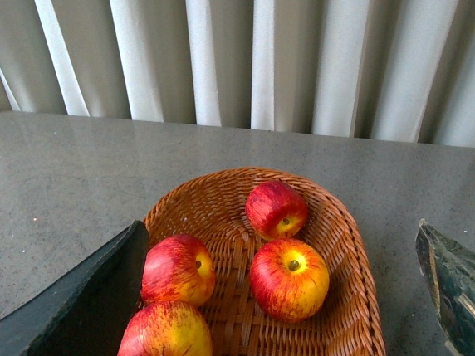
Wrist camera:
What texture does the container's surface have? A woven texture
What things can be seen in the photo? Apples, a wicker basket, a grey surface, a pale curtain and gripper fingers
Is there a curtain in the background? Yes, a pale pleated one
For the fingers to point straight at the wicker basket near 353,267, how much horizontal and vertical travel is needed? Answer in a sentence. Translate 0.088 m to the right and 0.168 m down.
